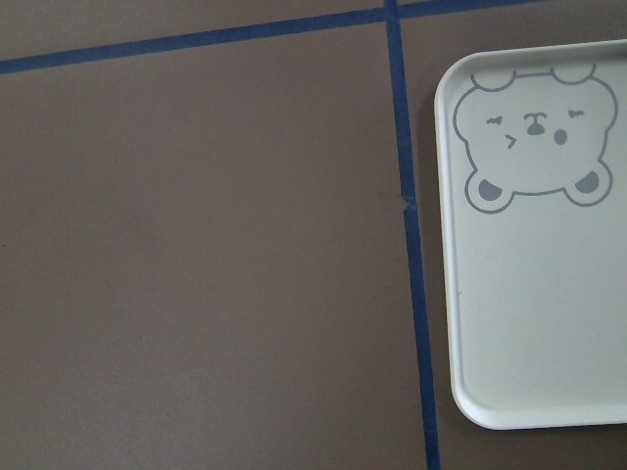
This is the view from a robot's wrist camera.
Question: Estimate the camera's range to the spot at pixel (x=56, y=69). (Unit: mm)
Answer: Roughly 345 mm from the viewpoint.

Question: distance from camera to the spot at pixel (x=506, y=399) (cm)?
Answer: Roughly 33.5 cm from the viewpoint.

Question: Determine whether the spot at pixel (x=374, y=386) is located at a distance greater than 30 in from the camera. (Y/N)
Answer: N.

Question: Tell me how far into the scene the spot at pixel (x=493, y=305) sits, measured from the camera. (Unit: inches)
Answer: Estimated at 13.1 in.

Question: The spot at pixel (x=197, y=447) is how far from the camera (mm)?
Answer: Around 357 mm.

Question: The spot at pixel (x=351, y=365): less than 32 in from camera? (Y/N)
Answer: Y.

